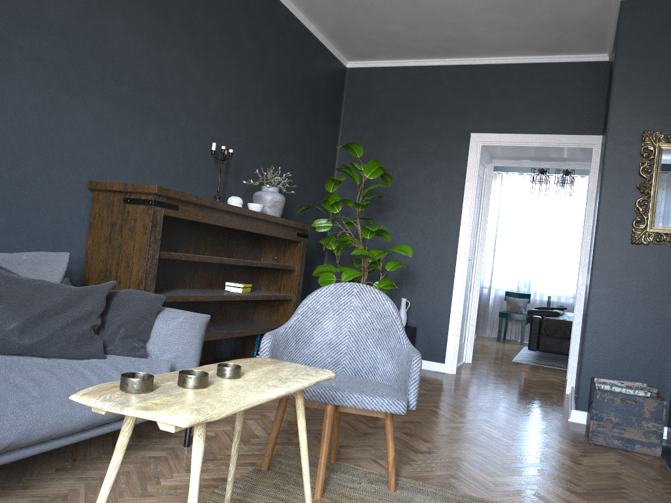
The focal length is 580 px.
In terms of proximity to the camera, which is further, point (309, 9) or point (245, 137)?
point (309, 9)

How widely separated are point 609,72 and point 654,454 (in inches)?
132

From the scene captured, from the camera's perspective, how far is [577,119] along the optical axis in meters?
5.18

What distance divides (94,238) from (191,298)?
62 cm

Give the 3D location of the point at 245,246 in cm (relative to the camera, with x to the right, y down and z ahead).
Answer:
(-69, -11, 448)

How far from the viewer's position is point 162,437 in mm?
2678

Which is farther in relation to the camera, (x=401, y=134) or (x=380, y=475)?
(x=401, y=134)

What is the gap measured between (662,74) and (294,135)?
2842 mm

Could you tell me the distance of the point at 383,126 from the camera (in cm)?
587

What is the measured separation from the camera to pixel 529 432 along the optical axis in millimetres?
3555

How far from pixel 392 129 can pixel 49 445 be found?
467 centimetres

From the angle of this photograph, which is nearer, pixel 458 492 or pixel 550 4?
pixel 458 492

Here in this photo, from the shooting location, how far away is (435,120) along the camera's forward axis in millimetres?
5665

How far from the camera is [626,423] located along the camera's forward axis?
3376 millimetres

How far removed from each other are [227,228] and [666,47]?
3273 mm

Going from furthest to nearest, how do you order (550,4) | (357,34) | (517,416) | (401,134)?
(401,134) > (357,34) > (550,4) > (517,416)

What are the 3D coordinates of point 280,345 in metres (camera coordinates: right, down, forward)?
(-0.23, 0.35, 2.42)

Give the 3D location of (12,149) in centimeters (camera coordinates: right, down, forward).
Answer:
(-146, -51, 263)

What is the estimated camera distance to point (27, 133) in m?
2.69

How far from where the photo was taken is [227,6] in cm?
402

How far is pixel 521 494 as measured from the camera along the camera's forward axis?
2.47m

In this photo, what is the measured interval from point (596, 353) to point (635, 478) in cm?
123

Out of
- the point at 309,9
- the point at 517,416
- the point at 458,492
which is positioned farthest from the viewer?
the point at 309,9
